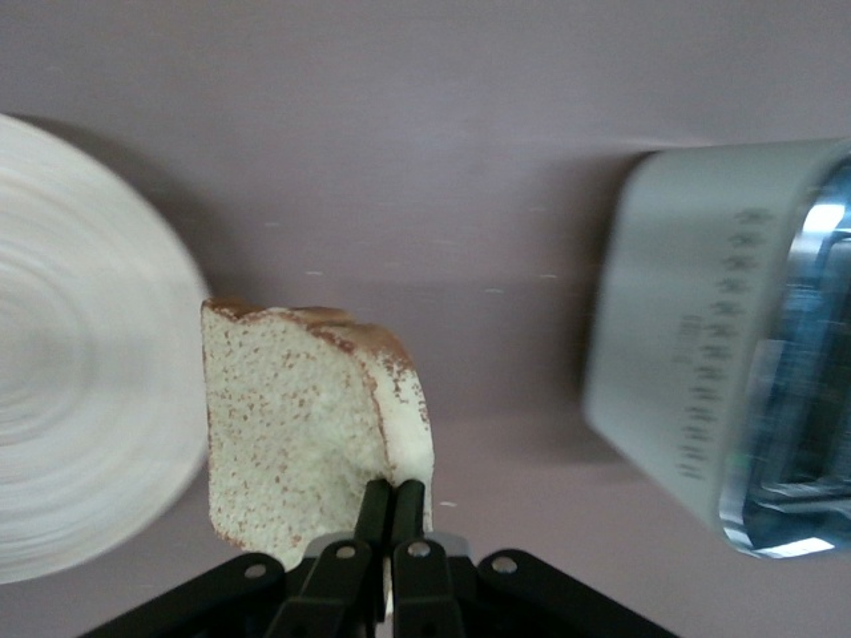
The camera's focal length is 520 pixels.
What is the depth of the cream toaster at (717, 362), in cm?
32.3
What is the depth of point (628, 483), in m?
0.496
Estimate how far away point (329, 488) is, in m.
0.171
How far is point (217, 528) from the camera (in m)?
0.205
